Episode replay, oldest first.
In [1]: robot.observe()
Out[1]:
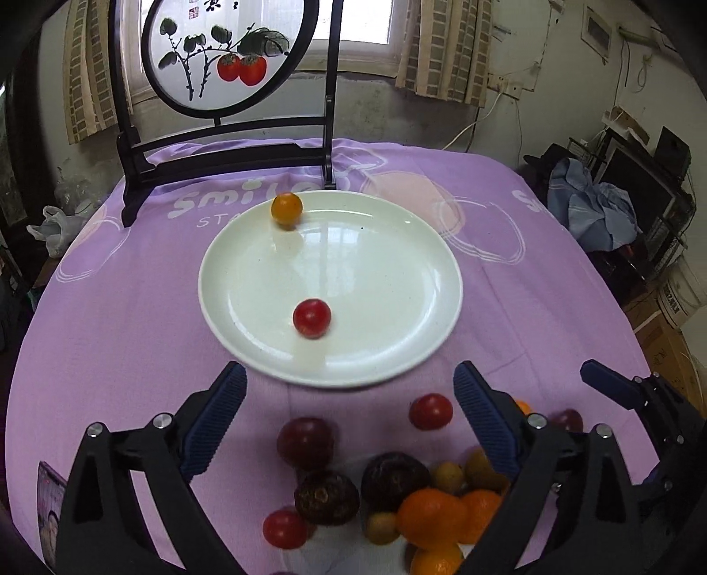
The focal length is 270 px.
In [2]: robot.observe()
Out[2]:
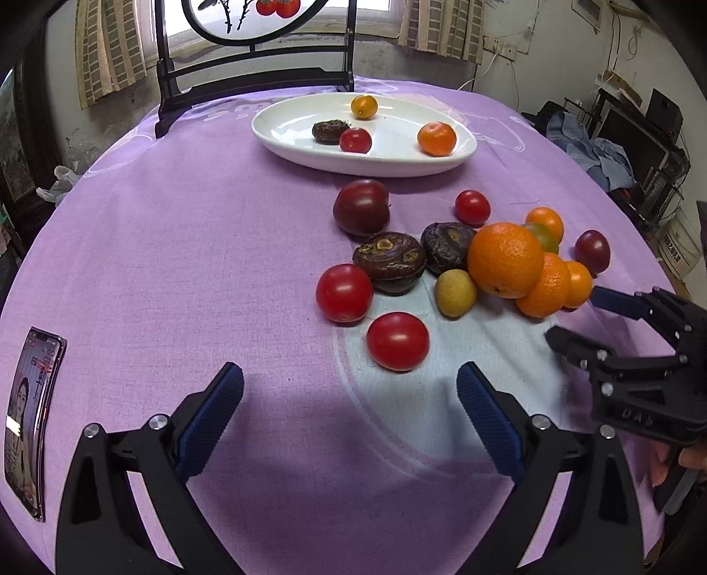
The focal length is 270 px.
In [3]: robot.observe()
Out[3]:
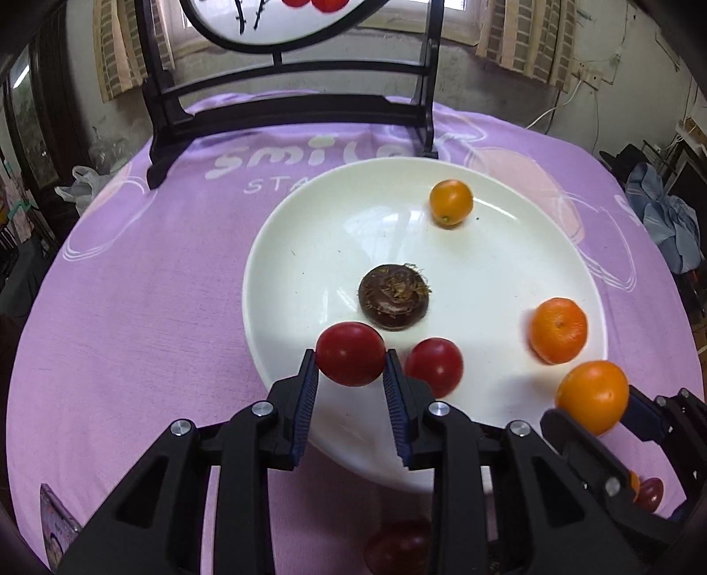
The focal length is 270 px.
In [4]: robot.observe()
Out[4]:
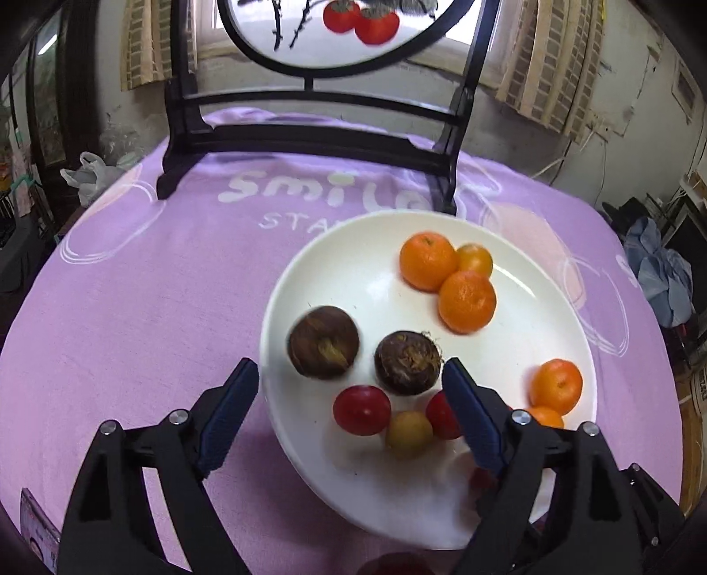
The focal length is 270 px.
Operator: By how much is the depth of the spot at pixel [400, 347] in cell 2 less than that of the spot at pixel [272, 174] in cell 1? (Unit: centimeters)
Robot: 29.2
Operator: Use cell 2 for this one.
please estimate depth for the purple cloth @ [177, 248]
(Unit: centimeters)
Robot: 17.3
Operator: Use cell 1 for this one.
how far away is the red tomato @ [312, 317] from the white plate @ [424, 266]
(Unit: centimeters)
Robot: 14.6
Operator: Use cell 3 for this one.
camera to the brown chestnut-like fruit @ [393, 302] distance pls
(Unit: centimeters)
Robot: 14.8
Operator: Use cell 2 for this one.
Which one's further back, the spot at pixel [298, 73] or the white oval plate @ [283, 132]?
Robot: spot at pixel [298, 73]
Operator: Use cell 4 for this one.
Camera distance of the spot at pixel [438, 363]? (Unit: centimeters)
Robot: 15.4
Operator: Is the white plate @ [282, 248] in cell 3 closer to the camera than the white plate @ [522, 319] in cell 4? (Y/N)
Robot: Y
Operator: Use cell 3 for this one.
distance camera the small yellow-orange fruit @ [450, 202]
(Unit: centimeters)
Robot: 19.5
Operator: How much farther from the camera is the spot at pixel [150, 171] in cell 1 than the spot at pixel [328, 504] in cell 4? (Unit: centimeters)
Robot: 25.0
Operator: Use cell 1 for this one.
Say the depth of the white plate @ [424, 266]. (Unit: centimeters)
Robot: 29.3
